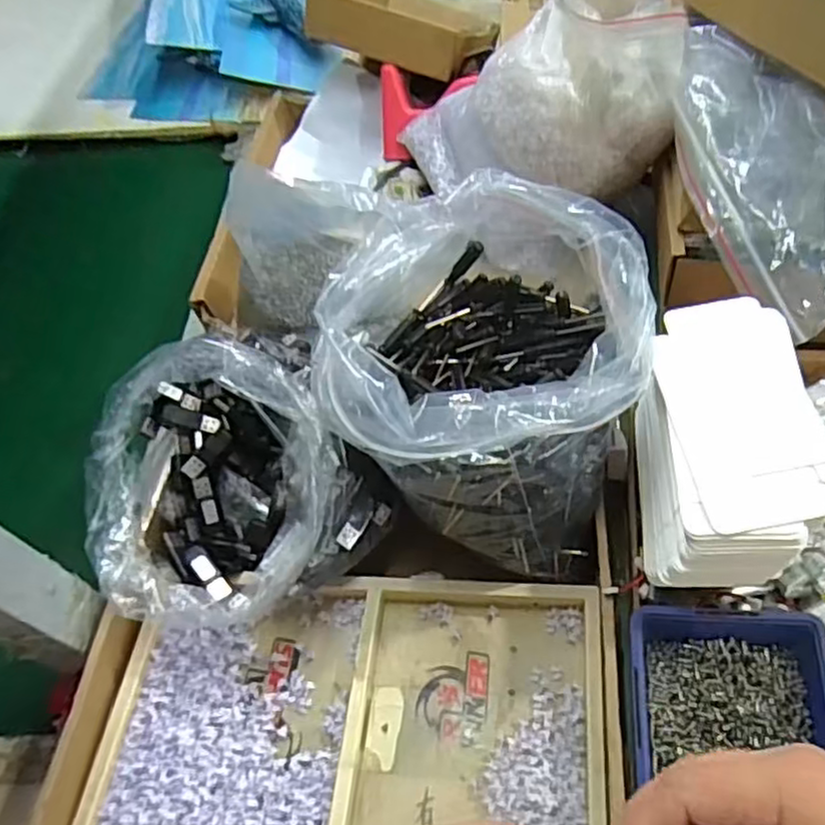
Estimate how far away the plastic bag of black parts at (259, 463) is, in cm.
51.2
